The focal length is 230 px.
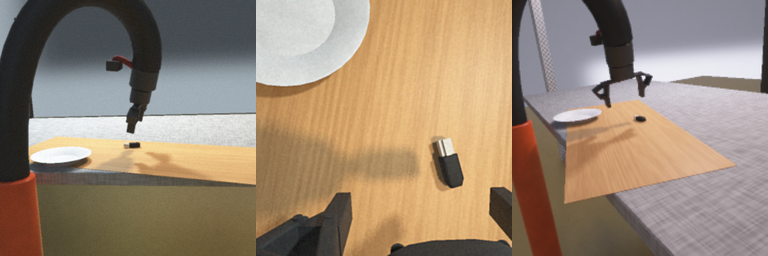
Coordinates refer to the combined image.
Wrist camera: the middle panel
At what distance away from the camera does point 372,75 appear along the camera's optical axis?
0.21 m

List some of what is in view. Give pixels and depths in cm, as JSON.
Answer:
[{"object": "plug", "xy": [449, 163], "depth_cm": 20.0}, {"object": "plate", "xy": [282, 36], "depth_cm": 20.5}]

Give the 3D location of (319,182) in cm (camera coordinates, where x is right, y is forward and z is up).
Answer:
(-5.7, 19.9, -4.8)

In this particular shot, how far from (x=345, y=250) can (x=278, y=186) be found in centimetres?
8.1

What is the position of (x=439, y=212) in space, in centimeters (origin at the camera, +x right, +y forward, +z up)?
(5.2, 20.8, -7.8)

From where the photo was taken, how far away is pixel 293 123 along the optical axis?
20.2 centimetres

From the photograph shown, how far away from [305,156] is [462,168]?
14.5cm

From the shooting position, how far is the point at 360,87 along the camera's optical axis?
0.21m

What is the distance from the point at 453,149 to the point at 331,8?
17.5 cm

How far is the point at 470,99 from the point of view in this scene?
0.22 meters

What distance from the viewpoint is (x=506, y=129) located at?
222 mm

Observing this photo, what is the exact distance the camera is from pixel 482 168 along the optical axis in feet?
0.71

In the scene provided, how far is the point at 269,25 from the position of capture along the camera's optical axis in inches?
8.05

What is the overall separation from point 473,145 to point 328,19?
182 mm

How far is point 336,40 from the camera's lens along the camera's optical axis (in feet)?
0.67
